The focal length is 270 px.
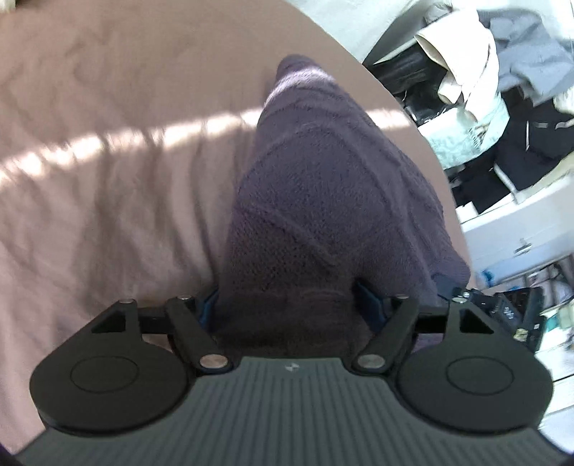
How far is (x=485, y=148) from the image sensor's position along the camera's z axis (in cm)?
104.4

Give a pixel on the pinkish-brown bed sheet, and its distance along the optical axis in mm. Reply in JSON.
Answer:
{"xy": [107, 186], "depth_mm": 125}

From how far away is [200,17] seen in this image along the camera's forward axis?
0.237m

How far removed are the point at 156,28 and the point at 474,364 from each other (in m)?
0.321

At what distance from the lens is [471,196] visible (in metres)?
1.460

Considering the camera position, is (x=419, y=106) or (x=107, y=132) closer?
(x=107, y=132)

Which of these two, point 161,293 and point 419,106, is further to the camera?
point 419,106

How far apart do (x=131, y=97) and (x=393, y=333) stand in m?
0.207

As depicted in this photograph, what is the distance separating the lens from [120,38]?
152mm

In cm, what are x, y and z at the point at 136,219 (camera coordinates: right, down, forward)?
(-8.8, -0.3, 13.3)

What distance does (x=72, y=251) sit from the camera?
10.1 cm

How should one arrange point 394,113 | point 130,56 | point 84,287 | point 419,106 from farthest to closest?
point 419,106 > point 394,113 > point 130,56 > point 84,287

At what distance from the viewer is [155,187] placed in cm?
14.7

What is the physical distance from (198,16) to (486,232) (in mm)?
3128

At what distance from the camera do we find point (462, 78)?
712 mm

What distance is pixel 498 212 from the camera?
2279mm

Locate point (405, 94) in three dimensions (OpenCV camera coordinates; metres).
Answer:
(0.471, -0.543, 0.946)

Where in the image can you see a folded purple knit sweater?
(323, 186)

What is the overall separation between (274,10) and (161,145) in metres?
0.450
